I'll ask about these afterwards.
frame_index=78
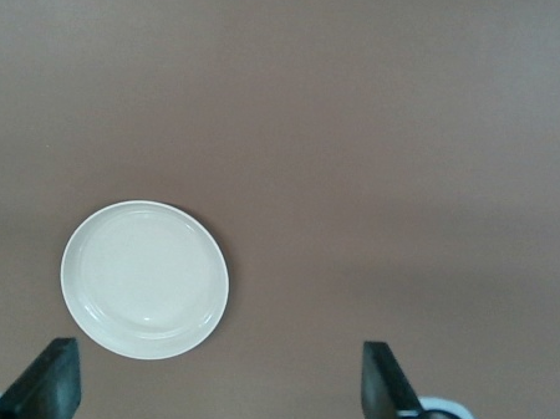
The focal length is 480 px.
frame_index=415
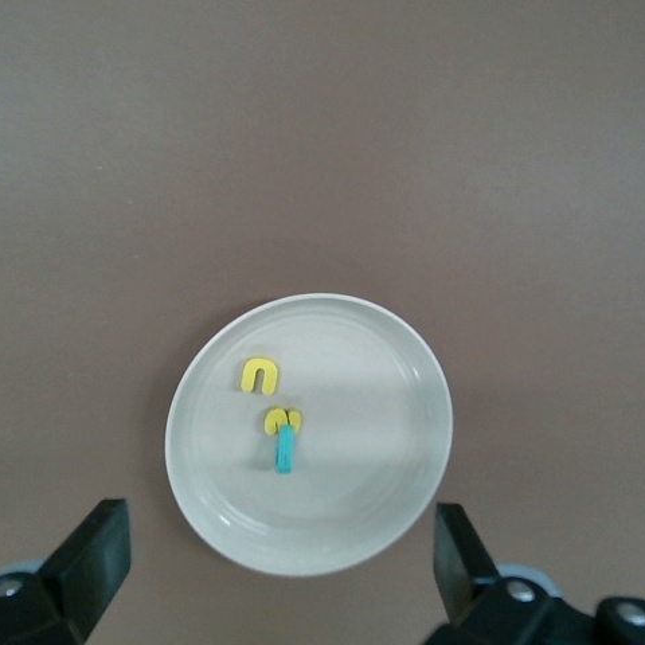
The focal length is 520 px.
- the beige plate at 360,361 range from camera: 14.5 inches
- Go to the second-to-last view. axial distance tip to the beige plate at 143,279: 16.2 inches
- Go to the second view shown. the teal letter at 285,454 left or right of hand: Left
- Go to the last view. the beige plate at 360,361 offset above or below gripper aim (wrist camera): 0.4 inches up
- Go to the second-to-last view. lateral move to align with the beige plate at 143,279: 4.8 inches to the left
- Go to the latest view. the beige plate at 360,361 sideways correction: 1.6 inches to the right
